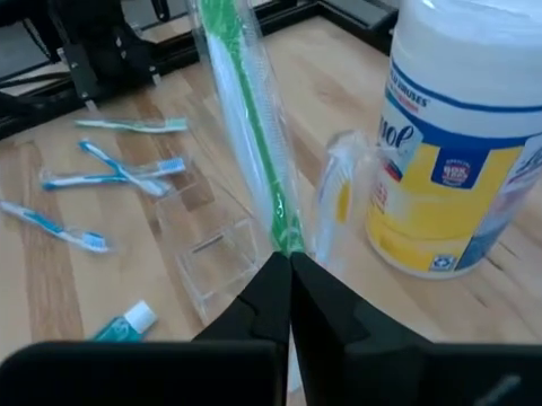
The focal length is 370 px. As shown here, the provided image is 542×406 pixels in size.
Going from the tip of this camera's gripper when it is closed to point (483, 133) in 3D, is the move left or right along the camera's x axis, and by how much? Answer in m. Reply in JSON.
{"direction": "right", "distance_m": 0.104}

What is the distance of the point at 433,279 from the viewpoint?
1.030 ft

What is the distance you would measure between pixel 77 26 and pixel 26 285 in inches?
13.82

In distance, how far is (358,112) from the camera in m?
0.471

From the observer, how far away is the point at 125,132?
1.622 ft

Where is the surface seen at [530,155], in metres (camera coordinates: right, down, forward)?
(0.140, -0.026, 0.205)

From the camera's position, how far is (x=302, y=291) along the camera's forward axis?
0.085 metres

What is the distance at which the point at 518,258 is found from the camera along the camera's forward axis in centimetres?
32.4

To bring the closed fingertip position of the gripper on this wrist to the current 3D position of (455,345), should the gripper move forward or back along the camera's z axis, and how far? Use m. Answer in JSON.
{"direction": "back", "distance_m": 0.073}

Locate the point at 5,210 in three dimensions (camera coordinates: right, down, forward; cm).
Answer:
(-31.5, 0.9, 41.6)

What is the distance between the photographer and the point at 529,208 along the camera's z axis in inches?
13.99

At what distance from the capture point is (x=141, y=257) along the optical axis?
1.186 ft

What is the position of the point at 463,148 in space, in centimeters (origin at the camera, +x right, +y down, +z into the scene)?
(10.5, -3.0, 20.5)

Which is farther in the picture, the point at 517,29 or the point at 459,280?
the point at 459,280

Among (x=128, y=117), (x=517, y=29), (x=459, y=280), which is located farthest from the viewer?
(x=128, y=117)

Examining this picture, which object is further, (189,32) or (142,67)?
(189,32)

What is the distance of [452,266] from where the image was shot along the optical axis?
0.297 m

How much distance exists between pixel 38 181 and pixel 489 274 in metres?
0.505

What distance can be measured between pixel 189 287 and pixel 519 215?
315 millimetres

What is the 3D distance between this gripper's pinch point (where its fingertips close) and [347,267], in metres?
0.236

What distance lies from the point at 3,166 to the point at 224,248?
350mm

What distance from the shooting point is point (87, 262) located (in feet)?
1.197

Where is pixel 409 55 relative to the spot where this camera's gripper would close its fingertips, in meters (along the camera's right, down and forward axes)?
(0.068, -0.098, 0.090)

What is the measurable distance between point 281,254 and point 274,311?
3.7 cm

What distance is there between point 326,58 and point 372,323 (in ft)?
1.820

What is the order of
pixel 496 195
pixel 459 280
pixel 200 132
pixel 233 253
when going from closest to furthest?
pixel 496 195 → pixel 459 280 → pixel 233 253 → pixel 200 132

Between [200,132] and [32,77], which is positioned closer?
[200,132]
